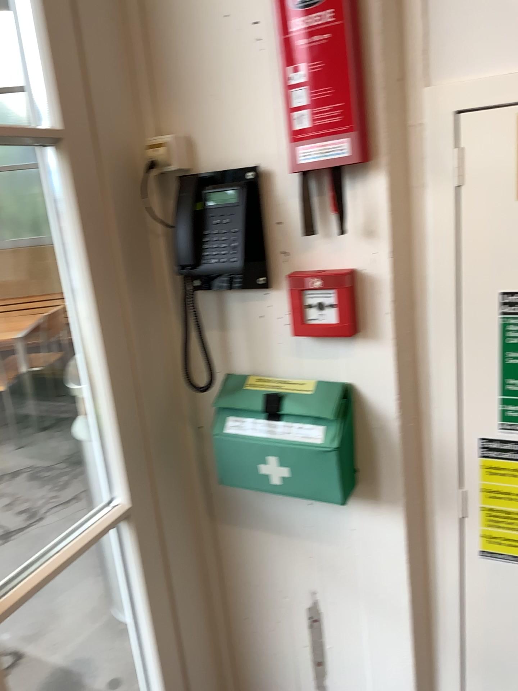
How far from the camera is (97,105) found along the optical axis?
1.14 meters

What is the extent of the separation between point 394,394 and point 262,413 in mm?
285

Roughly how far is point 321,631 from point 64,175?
123 centimetres

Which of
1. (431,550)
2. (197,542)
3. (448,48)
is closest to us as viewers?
(448,48)

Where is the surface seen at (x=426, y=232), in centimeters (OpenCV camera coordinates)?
(33, -20, 111)

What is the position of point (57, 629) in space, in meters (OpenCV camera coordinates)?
(-0.70, 1.01, 1.99)

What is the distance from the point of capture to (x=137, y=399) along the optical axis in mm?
1282

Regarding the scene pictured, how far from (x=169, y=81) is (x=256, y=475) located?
878mm

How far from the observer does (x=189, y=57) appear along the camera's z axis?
46.6 inches

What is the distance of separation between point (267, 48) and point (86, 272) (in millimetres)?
560

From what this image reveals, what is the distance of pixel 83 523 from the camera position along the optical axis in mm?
1229

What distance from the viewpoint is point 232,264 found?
117 centimetres

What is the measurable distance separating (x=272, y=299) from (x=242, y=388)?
0.21 metres

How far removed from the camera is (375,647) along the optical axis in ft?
4.54

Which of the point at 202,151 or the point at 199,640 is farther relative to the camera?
the point at 199,640

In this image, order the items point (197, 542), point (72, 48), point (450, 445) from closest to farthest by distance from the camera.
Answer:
point (72, 48) → point (450, 445) → point (197, 542)

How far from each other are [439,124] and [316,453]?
0.68m

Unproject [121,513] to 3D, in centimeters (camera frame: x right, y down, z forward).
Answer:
(-30, 39, 128)

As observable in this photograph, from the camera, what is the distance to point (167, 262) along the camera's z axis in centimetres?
128

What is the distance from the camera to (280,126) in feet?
3.70

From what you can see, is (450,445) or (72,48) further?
(450,445)

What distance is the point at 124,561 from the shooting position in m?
1.35

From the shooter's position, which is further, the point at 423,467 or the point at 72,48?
the point at 423,467
